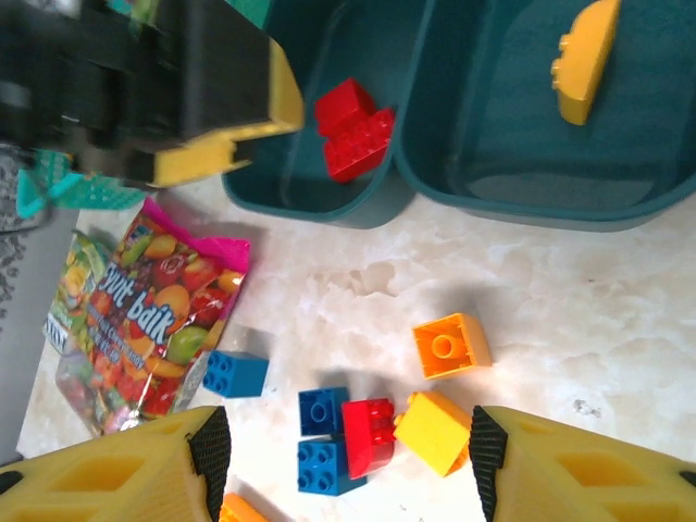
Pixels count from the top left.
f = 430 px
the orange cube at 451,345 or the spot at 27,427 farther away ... the spot at 27,427
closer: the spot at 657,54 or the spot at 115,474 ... the spot at 115,474
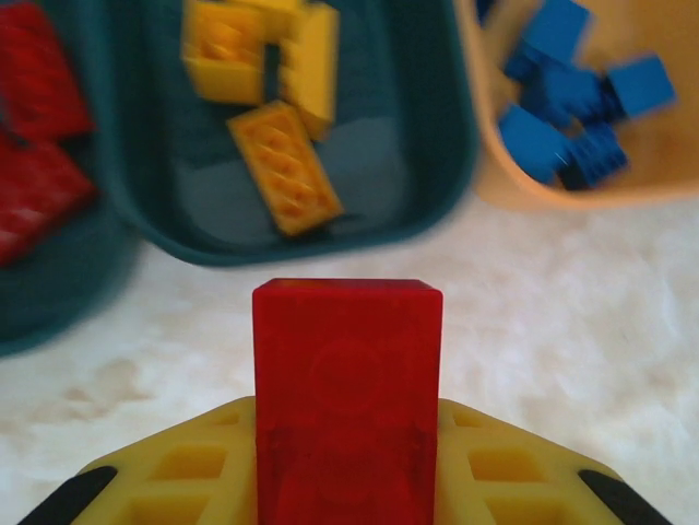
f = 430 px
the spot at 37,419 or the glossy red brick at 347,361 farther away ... the spot at 37,419
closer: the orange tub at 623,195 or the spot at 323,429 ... the spot at 323,429
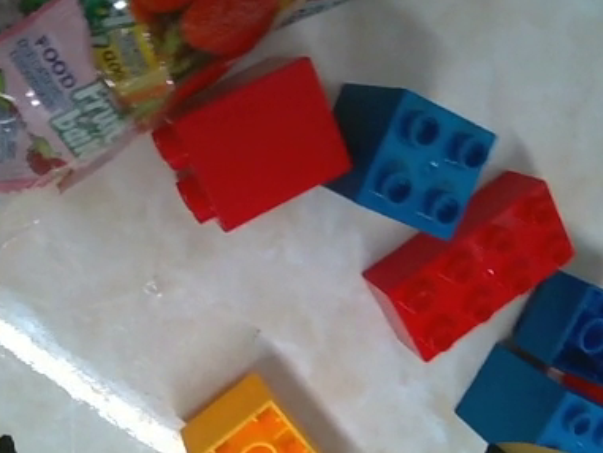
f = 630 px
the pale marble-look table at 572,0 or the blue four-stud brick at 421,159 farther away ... the pale marble-look table
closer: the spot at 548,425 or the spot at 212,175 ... the spot at 212,175
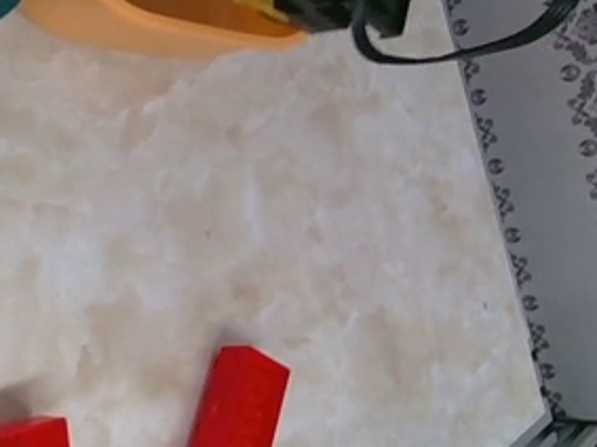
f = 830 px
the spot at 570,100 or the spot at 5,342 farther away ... the spot at 570,100
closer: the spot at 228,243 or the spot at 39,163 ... the spot at 39,163
